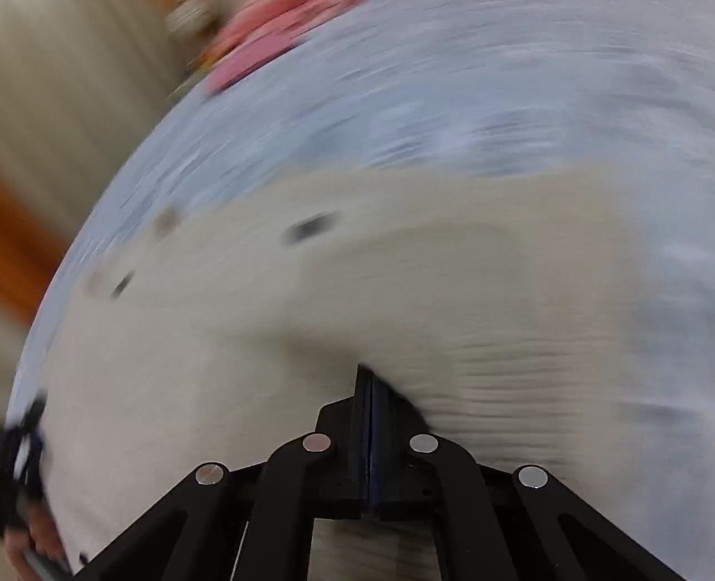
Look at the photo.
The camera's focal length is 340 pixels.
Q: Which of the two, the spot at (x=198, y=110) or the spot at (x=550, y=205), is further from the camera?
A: the spot at (x=198, y=110)
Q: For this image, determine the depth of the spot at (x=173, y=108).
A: ~0.871 m
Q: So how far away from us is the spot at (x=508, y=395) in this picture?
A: ~0.111 m
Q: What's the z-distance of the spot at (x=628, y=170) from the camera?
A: ~0.138 m
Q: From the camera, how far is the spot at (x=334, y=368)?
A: ~0.139 m
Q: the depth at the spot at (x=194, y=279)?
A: ~0.217 m
